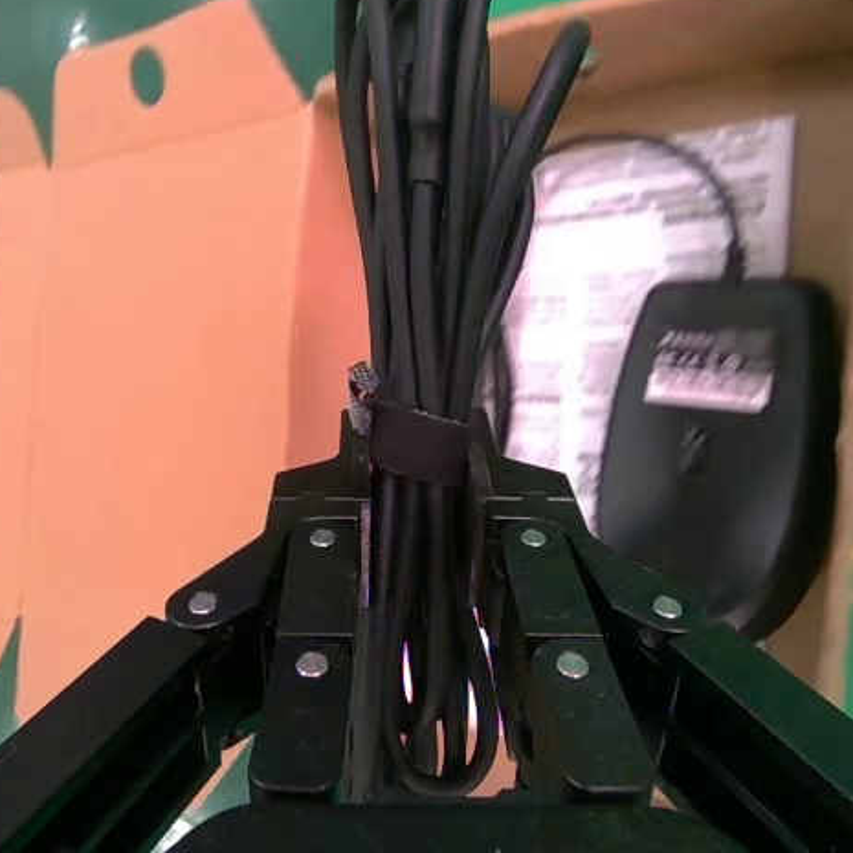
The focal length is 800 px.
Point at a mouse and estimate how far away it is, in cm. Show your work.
Position in the image: (720, 448)
Edge pixels: (606, 442), (834, 463)
Size in the image = √((834 - 606)² + (463 - 442)²) = 229 px
Physical size ≈ 6.2 cm
Distance from the camera = focal length · physical size / size in the image = 800 · 6.2 / 229 = 21.7 cm
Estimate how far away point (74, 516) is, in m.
0.443
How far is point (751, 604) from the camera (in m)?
0.217
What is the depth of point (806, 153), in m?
0.217
